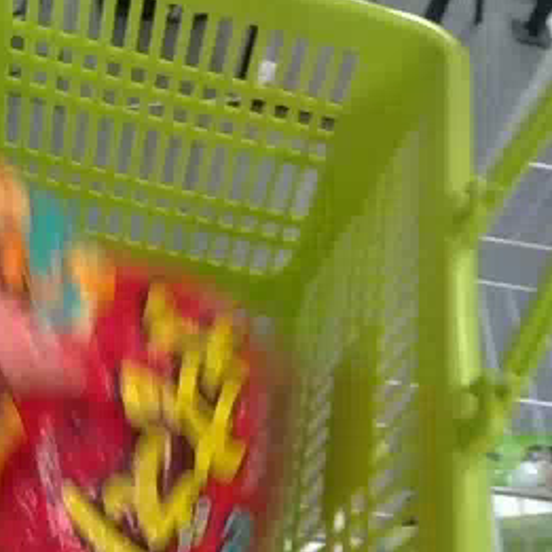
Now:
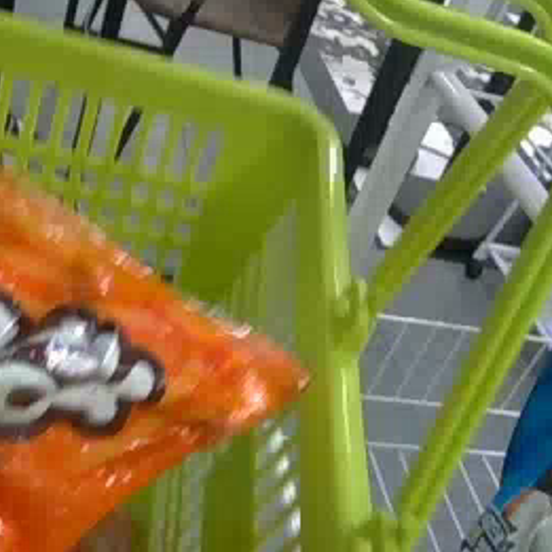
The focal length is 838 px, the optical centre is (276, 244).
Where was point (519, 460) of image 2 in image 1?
out of view
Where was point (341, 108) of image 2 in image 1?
out of view
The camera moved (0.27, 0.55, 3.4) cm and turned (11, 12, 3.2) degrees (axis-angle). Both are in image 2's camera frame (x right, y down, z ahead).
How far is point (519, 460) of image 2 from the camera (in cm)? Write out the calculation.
Same point in image 1: out of view, so can't triangulate
Depth by eye ≈ 48.7 cm
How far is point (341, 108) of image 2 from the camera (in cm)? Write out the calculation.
Same point in image 1: out of view, so can't triangulate
Depth by eye ≈ 276.9 cm
